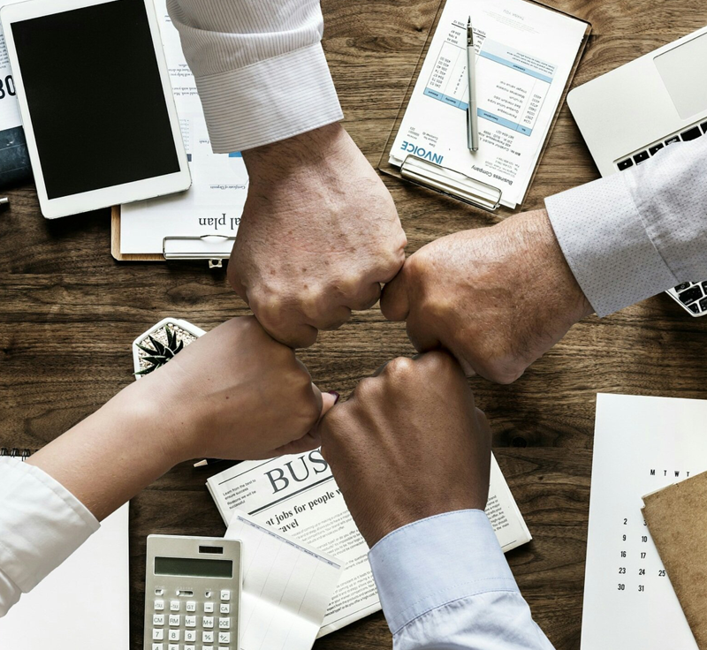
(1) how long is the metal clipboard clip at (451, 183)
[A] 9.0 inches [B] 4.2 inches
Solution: [B]
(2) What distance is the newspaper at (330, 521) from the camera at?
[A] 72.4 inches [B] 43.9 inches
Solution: [B]
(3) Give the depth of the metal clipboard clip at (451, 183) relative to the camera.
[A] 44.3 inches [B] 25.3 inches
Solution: [A]
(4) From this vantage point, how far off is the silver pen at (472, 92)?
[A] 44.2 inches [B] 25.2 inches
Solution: [A]
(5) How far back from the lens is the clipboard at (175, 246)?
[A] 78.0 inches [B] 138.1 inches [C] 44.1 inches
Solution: [C]
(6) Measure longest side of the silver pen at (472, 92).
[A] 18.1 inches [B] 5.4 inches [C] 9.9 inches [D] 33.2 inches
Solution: [B]
